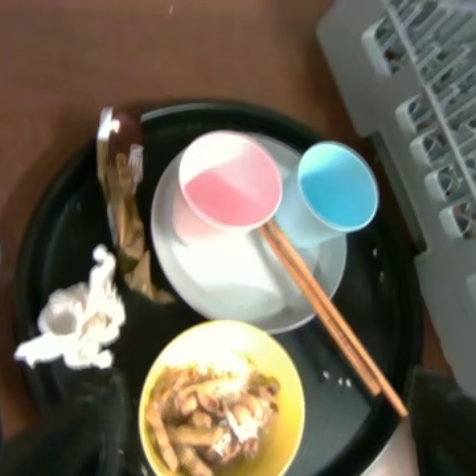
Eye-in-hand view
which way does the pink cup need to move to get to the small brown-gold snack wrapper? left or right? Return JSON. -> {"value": "left"}
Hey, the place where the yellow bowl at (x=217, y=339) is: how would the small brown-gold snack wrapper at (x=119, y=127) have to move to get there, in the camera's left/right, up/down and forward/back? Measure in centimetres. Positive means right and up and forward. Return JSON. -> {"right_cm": 7.9, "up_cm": -16.7, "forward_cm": -0.8}
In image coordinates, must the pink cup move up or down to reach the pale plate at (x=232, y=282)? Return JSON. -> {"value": "down"}
